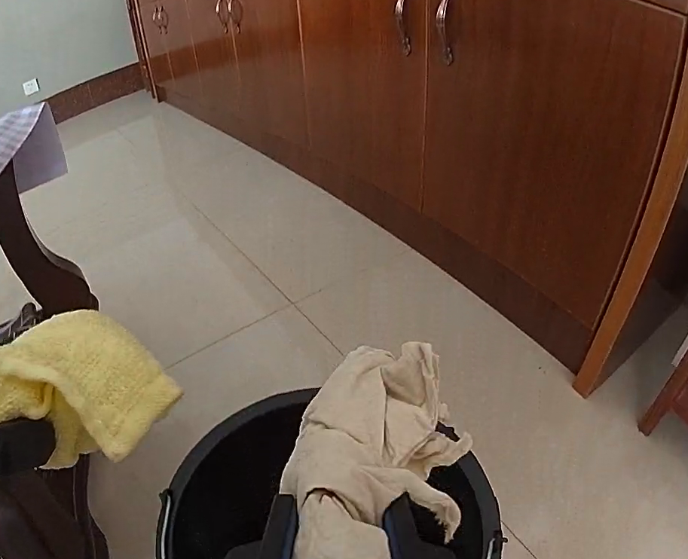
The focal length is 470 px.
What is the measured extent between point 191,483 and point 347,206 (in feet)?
2.81

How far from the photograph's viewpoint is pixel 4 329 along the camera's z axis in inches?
26.51

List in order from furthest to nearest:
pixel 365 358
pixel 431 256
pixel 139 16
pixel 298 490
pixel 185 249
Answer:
1. pixel 139 16
2. pixel 185 249
3. pixel 431 256
4. pixel 365 358
5. pixel 298 490

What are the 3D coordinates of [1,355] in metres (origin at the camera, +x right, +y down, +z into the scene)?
(-0.119, 0.019, 0.128)

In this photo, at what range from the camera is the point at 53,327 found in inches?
5.85

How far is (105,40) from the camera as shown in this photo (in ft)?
7.32

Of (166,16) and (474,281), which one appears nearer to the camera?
(474,281)

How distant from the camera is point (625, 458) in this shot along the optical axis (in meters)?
0.55

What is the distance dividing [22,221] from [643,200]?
32.78 inches

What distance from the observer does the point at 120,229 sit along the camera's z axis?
1.12 m

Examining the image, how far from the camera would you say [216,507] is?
34.9 centimetres

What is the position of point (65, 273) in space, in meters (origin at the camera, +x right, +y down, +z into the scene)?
(-0.450, -0.032, 0.661)

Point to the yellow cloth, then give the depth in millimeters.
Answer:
[83, 360], 140 millimeters

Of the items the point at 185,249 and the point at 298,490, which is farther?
the point at 185,249

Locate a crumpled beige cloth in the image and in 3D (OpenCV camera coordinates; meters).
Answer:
[369,443], at (0.008, 0.047, 0.128)

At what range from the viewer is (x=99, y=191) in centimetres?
134.7

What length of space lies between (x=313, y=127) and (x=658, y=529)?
1.03m

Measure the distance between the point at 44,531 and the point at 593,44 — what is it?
0.79m

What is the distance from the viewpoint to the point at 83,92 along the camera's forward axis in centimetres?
231.6
